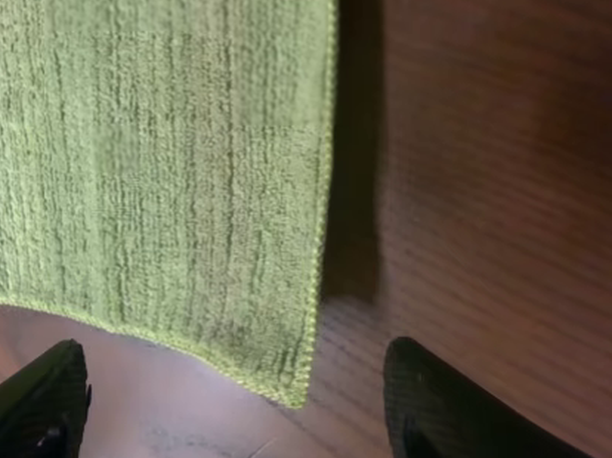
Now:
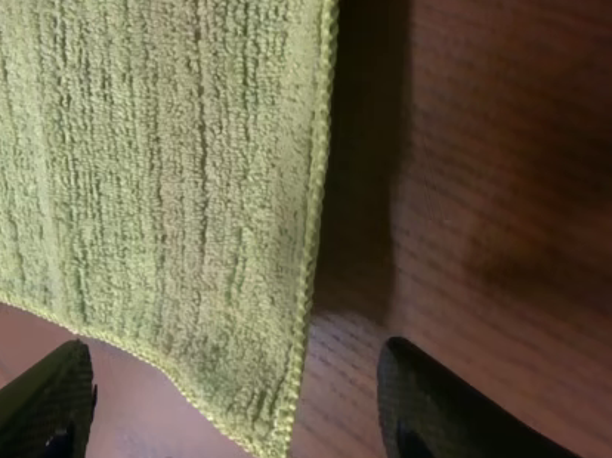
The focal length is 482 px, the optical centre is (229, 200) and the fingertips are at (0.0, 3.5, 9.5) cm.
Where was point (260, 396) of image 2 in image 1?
[283, 354]
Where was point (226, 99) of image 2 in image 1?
[250, 132]
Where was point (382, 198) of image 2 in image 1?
[368, 203]
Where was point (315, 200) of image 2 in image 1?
[323, 200]
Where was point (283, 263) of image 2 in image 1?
[296, 253]
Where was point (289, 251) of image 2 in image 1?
[301, 243]
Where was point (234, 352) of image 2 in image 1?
[257, 329]
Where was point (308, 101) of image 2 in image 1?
[315, 131]
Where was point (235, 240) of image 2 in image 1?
[256, 240]
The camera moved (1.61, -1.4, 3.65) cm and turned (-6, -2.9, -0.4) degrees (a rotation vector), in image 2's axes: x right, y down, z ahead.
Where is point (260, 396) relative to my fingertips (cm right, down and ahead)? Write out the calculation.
Match in image 1: (283, 354)
Lens distortion: small
Without the rotation = (283, 354) rotated by (6, 2.9, 0.4) degrees = (305, 301)
Disparity in y = 301 − 396 = -95 px
Pixels from centre = 301 − 200 = 101 px
Depth = (focal length × move down − pixels from centre × move ahead) ÷ disparity = (482 × (-1.4) − 101 × 3.65) ÷ (-95) = (-674.8 − 368.65) ÷ (-95) = -1043.45 ÷ (-95) = 11.0 cm
Right of the camera = (x − centre x) × depth ÷ focal length = (260 − 229) × 11.0 ÷ 482 = 0.7 cm
Down from the camera = (y − centre y) × depth ÷ focal length = (396 − 200) × 11.0 ÷ 482 = 4.5 cm
Offset = (right, down, depth) − fingertips = (0.7, 4.5, 11.0) − (0.0, 3.5, 9.5) = (0.7, 1.0, 1.5) cm
Between the fingers? maybe
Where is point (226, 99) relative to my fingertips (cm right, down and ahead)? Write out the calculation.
Match in image 1: (250, 132)
Lens distortion: small
Without the rotation = (250, 132) rotated by (6, 2.9, 0.4) degrees = (276, 79)
Disparity in x = 276 − 226 = 50 px
Pixels from centre = 276 − 229 = 47 px
Depth = (focal length × move right − pixels from centre × move ahead) ÷ disparity = (482 × 1.61 − 47 × 3.65) ÷ 50 = (776.02 − 171.55) ÷ 50 = 604.47 ÷ 50 = 12.1 cm
Right of the camera = (x − centre x) × depth ÷ focal length = (226 − 229) × 12.1 ÷ 482 = -0.1 cm
Down from the camera = (y − centre y) × depth ÷ focal length = (99 − 200) × 12.1 ÷ 482 = -2.5 cm
Offset = (right, down, depth) − fingertips = (-0.1, -2.5, 12.1) − (0.0, 3.5, 9.5) = (-0.1, -6.0, 2.6) cm
Between the fingers? no
